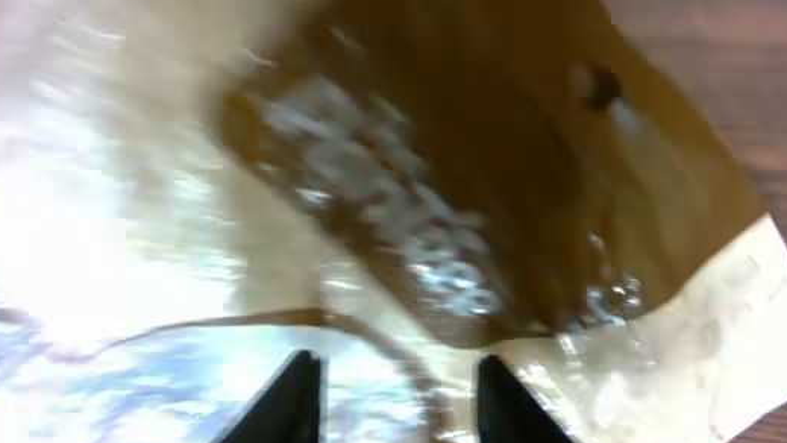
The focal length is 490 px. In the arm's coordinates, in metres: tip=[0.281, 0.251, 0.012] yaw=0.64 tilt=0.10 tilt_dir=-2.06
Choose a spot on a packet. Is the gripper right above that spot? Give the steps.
Packet: pixel (334, 137)
Spot straight below the gripper: (415, 345)
Offset right in the image ~ -0.015 m
Offset up in the image ~ 0.045 m
Image right, in the arm's axes = (cos(yaw), sin(yaw)) = (cos(0.64), sin(0.64)) = (0.802, 0.597)
Image up, in the arm's axes = (-sin(yaw), cos(yaw)) = (-0.597, 0.802)
Move = offset right * image right + offset up * image up = -0.015 * (0.802, 0.597) + 0.045 * (-0.597, 0.802) = (-0.039, 0.027) m
Goal = tip + move = (0.281, 0.251) + (-0.039, 0.027) = (0.242, 0.278) m
Length of the move = sqrt((-0.039)**2 + 0.027**2) = 0.047 m
Lined up (within 0.02 m)? 0.047 >= 0.02, so no
